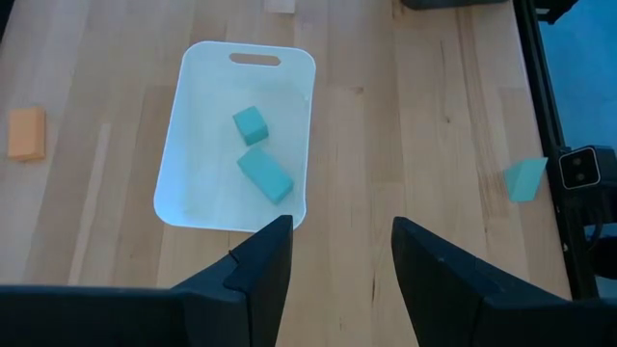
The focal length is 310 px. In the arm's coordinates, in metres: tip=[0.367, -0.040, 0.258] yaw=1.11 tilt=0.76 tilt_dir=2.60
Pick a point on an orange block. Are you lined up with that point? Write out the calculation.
Orange block: at (27, 134)
Going straight down, the gripper lands at: (304, 285)
Offset right in the picture ≈ -0.336 m
Offset up in the picture ≈ 0.167 m
Picture right, in the arm's axes = (cos(yaw), sin(yaw)) = (cos(1.11), sin(1.11)) = (0.445, 0.896)
Picture up, in the arm's axes = (-sin(yaw), cos(yaw)) = (-0.896, 0.445)
Move = offset right · picture right + offset up · picture up = -0.336 · (0.445, 0.896) + 0.167 · (-0.896, 0.445) = (-0.299, -0.227) m
New position = tip + move = (0.367, -0.040) + (-0.299, -0.227) = (0.068, -0.267) m
Distance to move = √((-0.299)² + (-0.227)²) = 0.375 m
Lined up (within 0.02 m)? 0.375 ≥ 0.02, so no
